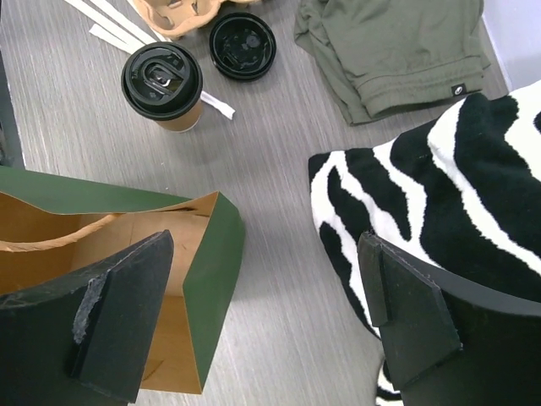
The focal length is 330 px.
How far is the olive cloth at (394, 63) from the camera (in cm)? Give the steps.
Real size: about 25.8 cm
Edge pixels: (316, 63), (490, 63)
Apparent size = 490 - 316 = 174 px
Depth = focal length * real size / apparent size = 330 * 25.8 / 174 = 48.9 cm
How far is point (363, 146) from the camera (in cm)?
47.2
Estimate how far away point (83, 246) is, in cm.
41.6
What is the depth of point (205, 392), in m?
0.418
